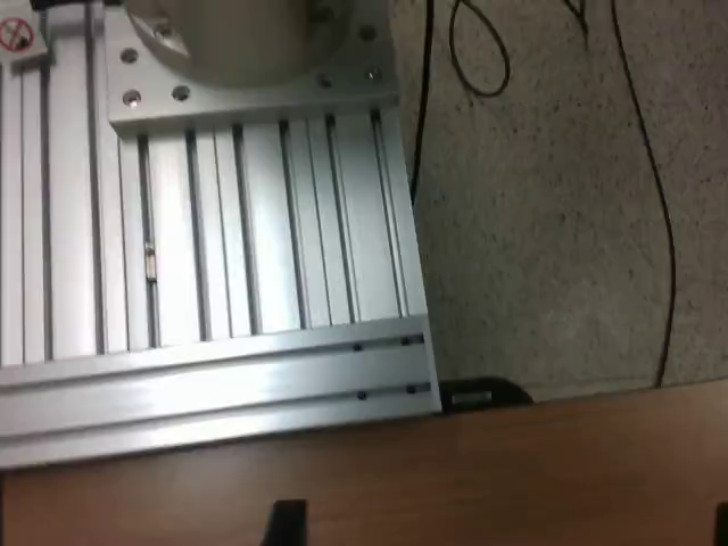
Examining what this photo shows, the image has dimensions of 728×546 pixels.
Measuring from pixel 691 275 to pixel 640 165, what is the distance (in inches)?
8.56

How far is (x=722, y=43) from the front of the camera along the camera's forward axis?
4.412 ft

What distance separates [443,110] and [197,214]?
0.930 m

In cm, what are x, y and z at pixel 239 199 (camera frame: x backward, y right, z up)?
(-44.3, -7.9, 4.8)

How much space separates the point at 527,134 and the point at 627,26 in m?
0.303

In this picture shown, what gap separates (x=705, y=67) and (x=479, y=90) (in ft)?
1.425

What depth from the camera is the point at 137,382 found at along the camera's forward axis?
16.14 inches

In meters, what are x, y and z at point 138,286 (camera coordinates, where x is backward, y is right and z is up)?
(-0.427, -0.137, -0.007)

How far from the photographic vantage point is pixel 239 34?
0.399m

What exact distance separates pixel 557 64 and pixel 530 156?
0.196 meters

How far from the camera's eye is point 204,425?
407 mm

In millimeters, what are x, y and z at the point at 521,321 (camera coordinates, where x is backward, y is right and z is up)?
(-1200, 273, -80)

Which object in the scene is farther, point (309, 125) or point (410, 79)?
point (410, 79)

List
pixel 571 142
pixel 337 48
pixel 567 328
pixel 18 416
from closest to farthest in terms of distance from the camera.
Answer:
pixel 18 416
pixel 337 48
pixel 567 328
pixel 571 142

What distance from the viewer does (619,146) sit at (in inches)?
50.59

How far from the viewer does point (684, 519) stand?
0.459 metres

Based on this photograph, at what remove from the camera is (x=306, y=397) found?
1.362 feet

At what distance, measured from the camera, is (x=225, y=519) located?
0.448 m

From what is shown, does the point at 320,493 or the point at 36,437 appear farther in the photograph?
the point at 320,493

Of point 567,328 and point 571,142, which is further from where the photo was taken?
point 571,142

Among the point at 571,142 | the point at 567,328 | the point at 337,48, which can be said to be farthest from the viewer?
the point at 571,142

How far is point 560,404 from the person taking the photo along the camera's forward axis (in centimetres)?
47.3

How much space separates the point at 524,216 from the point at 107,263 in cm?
93.4
